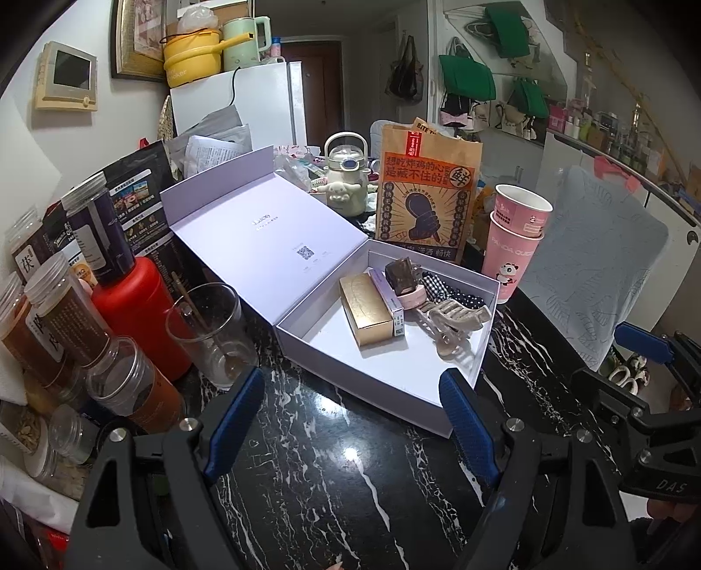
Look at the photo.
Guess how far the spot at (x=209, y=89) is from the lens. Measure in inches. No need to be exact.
26 in
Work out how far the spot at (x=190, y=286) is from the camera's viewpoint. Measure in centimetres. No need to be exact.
38 cm
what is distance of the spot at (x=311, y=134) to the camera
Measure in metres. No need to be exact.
3.38 m
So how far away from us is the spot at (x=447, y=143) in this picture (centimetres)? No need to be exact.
31 cm
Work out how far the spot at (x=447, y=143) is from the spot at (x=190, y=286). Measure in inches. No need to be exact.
17 in
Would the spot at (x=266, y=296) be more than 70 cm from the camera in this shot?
No
